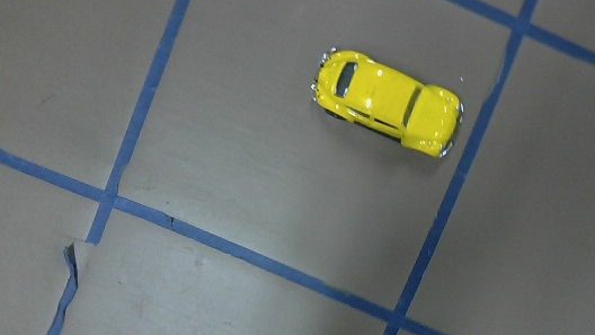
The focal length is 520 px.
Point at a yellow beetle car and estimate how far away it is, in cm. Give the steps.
Position in the image: (356, 89)
Opposite edges: (318, 72), (456, 130)
Size in pixels = √((456 − 318)² + (130 − 72)²) = 150 px
Real size ≈ 11.0 cm
Distance = focal length × real size / size in pixels = 520 × 11.0 / 150 = 38.1 cm
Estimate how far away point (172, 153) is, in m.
0.396
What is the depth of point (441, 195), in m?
0.404
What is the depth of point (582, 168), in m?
0.406
